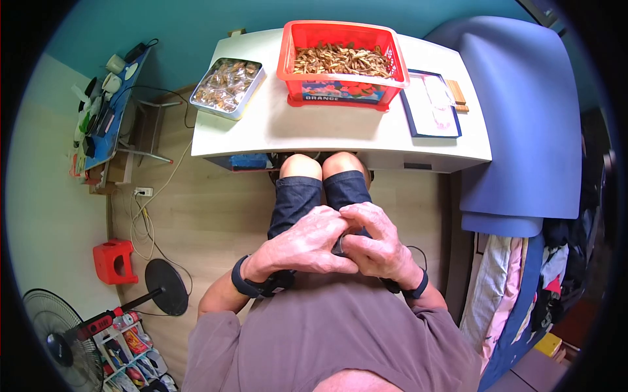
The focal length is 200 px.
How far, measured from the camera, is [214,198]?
0.935m

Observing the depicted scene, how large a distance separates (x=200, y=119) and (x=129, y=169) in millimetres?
1026

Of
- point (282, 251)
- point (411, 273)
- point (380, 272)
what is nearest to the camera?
point (282, 251)

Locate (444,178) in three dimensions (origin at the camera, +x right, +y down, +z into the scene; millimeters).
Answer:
(679, -108, 853)

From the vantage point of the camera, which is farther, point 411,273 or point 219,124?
point 219,124

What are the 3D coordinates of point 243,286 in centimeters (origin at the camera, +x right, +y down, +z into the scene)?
(-9.8, 12.8, 26.5)

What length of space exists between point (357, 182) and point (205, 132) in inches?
17.83

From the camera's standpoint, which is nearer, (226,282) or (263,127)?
(226,282)

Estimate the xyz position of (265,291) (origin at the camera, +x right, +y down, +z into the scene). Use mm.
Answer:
(-78, 159, 316)

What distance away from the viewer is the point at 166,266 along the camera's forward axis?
35.94 inches

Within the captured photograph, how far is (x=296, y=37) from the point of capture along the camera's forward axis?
1.442 ft

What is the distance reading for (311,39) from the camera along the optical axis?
437 mm

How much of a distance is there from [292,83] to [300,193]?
0.266 m

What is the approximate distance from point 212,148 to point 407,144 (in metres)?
0.544

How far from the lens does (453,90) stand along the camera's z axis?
47.2cm

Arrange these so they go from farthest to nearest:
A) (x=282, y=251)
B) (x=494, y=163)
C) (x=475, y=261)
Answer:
(x=475, y=261) → (x=494, y=163) → (x=282, y=251)

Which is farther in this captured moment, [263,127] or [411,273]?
[263,127]

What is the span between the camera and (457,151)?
482 millimetres

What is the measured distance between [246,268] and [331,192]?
0.299 m

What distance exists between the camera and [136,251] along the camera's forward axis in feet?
3.072

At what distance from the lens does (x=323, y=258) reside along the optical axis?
0.849 ft

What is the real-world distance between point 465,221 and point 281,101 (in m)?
0.792

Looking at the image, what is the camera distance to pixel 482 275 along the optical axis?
49.1 centimetres
